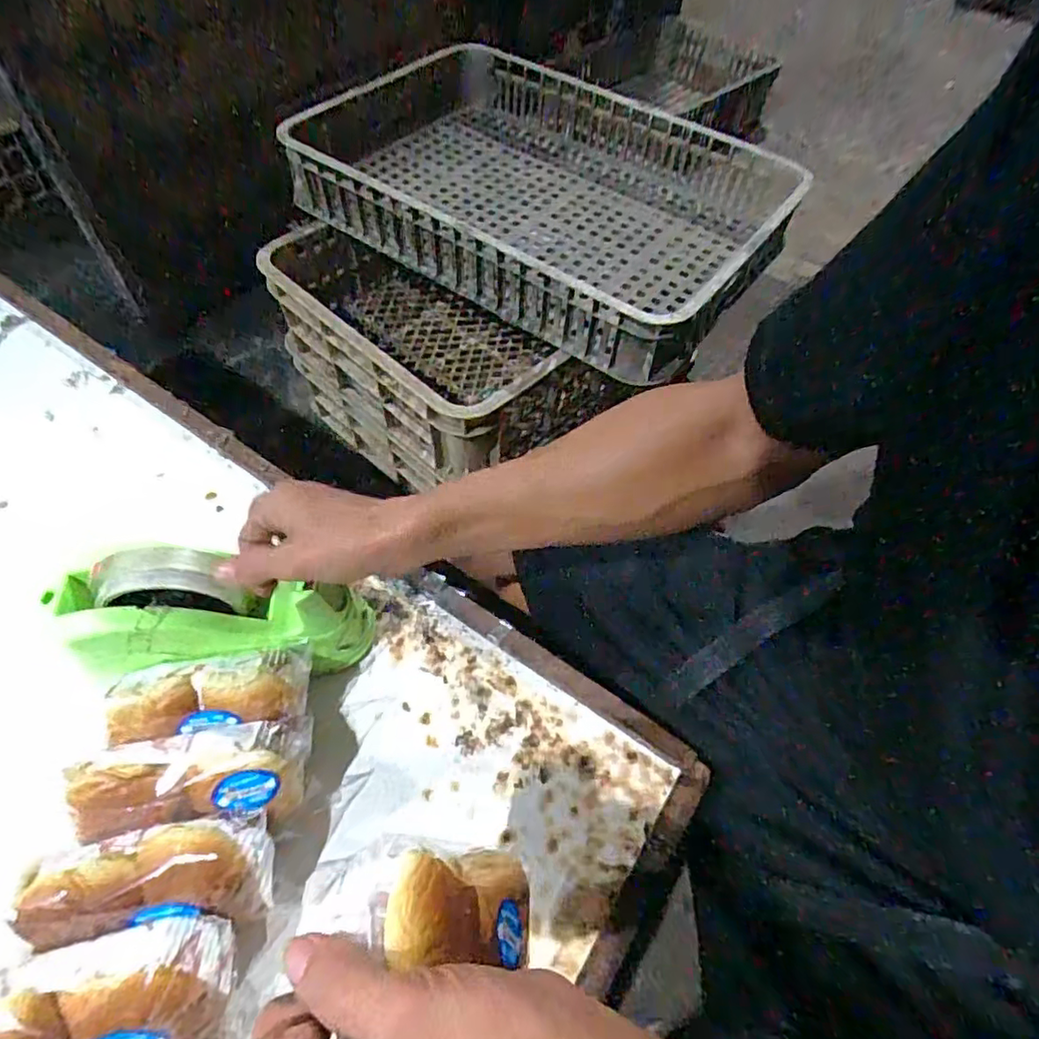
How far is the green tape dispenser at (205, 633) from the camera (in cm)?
40.3
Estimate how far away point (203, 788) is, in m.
0.354
